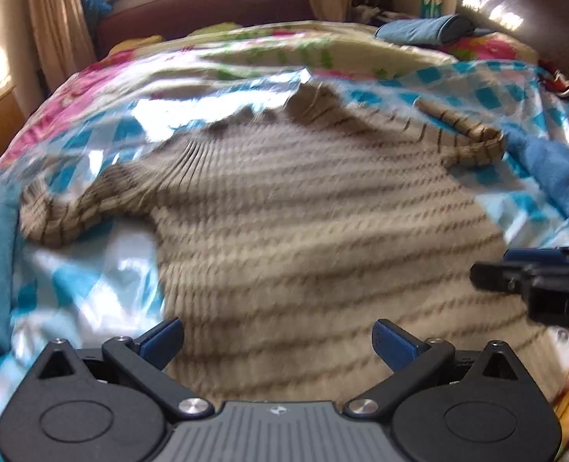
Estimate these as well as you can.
closer: pixel (283, 189) or pixel (224, 299) ... Pixel (224, 299)
closer: pixel (305, 407) or pixel (395, 175) ... Pixel (305, 407)
closer: pixel (272, 23) or pixel (502, 276) ... Pixel (502, 276)
point-to-point distance pixel (502, 276)–pixel (224, 299) ... 218 millimetres
real distance pixel (170, 289) to pixel (305, 407) ... 193 millimetres
depth at pixel (170, 289) ... 224 millimetres
spatial distance pixel (395, 175) to pixel (283, 189) ... 138 millimetres
